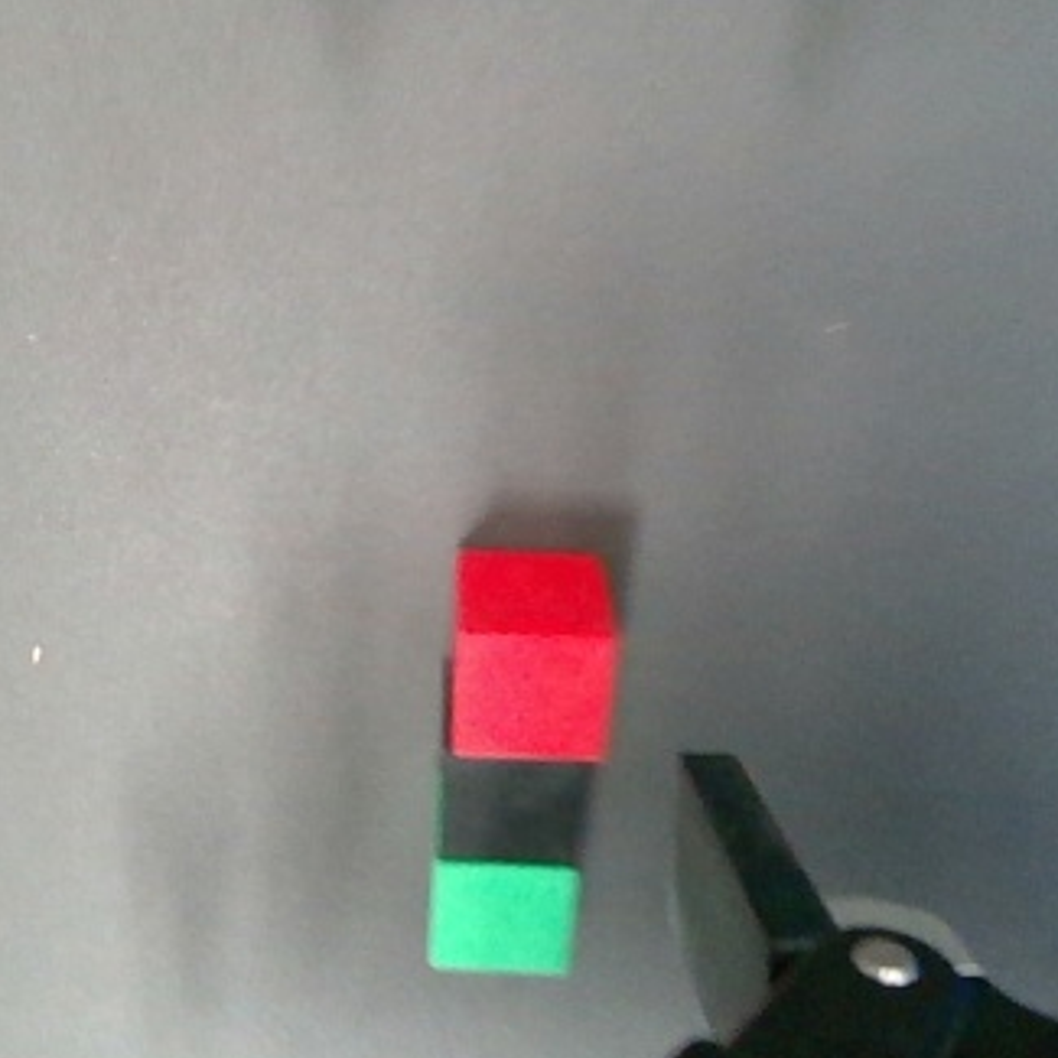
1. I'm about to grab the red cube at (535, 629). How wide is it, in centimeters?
I'd say 3.4 cm.
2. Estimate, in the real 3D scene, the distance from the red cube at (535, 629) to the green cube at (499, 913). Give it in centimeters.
Best guess: 10.5 cm.
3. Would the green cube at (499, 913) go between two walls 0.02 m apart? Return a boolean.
false
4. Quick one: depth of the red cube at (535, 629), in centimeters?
Roughly 26.8 cm from the viewpoint.
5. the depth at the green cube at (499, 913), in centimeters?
Roughly 32.7 cm from the viewpoint.
